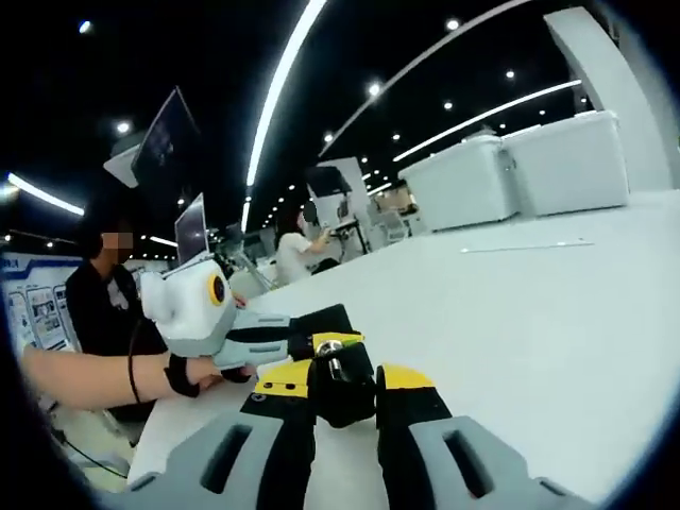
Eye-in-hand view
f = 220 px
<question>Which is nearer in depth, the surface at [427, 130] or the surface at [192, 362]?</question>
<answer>The surface at [192, 362] is closer.</answer>
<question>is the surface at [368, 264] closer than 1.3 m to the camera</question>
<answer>Yes.</answer>
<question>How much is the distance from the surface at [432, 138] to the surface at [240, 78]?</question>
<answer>It's about 4.35 m.</answer>
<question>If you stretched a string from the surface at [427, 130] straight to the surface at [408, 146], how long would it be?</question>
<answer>approx 0.65 m</answer>
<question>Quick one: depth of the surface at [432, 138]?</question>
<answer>Looks like 4.56 m.</answer>
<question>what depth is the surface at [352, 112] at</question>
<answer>The surface at [352, 112] sits about 3.43 m away.</answer>
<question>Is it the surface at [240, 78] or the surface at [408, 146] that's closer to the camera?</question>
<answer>The surface at [240, 78], I think.</answer>
